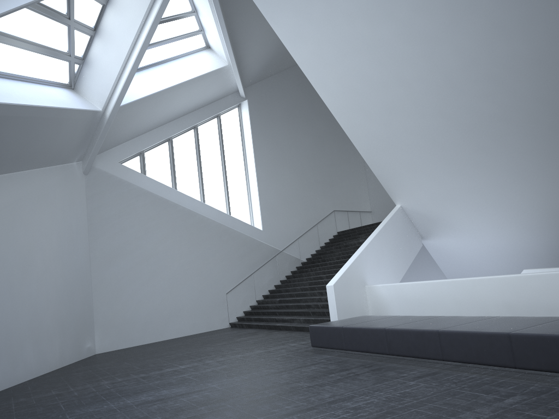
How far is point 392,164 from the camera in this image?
15.5 m

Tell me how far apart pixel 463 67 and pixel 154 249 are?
37.2 ft

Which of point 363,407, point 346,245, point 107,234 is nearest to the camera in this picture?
point 363,407

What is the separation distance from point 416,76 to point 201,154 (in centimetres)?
1064

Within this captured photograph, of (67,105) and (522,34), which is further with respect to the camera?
(67,105)

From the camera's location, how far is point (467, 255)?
18.0 meters

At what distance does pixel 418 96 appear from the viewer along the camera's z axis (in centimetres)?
1190

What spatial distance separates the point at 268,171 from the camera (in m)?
21.5

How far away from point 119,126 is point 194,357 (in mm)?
8060

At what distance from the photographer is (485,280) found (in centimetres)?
1072

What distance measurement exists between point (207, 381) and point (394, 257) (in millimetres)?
9691

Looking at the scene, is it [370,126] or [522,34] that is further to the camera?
[370,126]

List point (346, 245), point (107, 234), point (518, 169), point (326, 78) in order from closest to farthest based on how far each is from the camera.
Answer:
1. point (518, 169)
2. point (326, 78)
3. point (107, 234)
4. point (346, 245)

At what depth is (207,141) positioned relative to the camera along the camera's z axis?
20.1 m

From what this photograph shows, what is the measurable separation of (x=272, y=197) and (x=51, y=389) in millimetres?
13416

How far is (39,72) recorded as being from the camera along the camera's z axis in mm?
11891

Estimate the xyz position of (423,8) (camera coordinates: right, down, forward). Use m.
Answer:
(2.84, -3.97, 9.55)

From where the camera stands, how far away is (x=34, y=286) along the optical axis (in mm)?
11673

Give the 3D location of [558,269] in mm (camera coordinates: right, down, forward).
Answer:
(6221, 1332, 10786)

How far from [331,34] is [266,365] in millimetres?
7857

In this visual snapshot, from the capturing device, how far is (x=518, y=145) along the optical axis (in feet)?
37.1

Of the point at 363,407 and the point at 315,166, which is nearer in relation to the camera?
the point at 363,407

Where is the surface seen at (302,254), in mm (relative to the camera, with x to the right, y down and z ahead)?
(1062, 2062, 22160)
